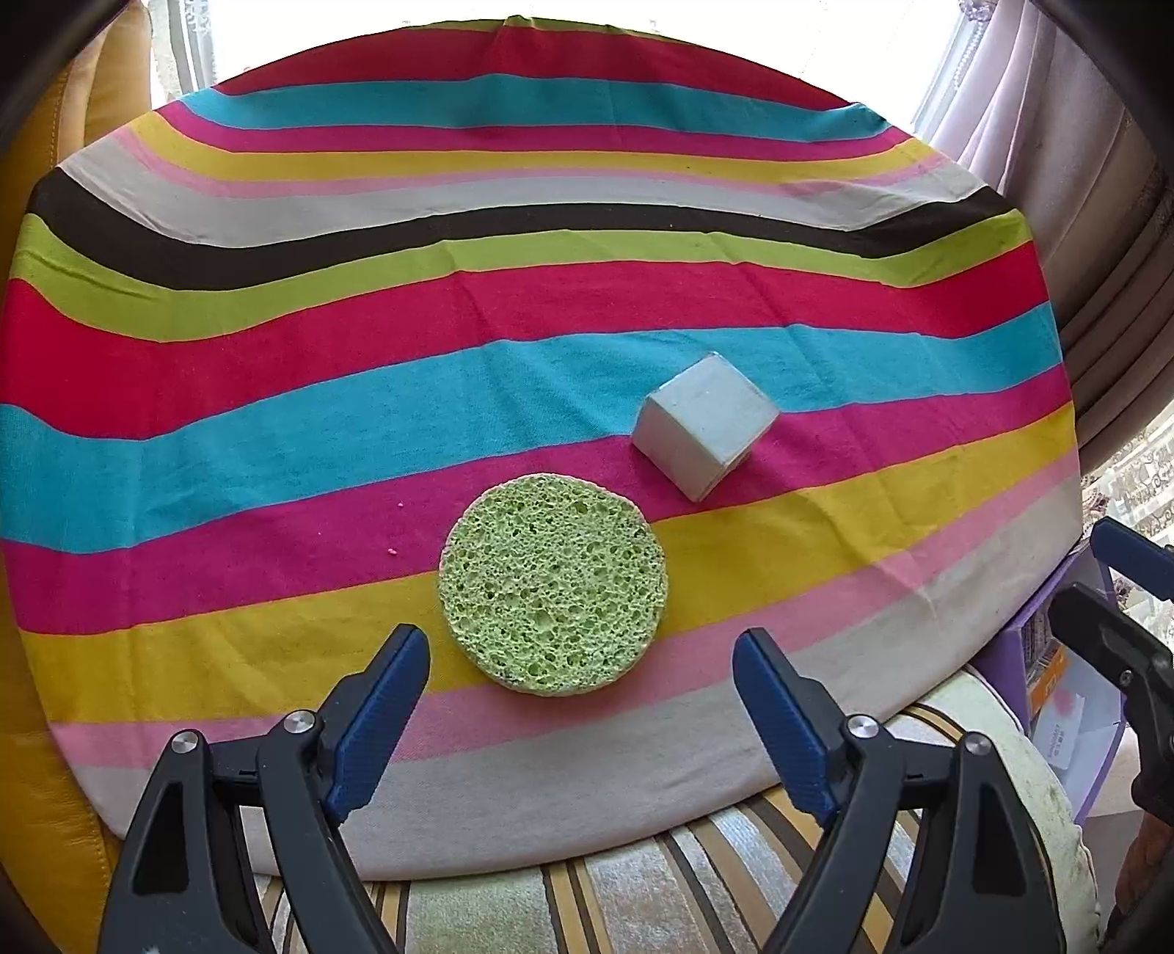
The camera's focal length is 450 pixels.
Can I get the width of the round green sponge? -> I'd say 76 mm.
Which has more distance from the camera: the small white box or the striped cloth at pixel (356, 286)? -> The striped cloth.
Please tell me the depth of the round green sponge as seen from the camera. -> It's roughly 149 mm from the lens.
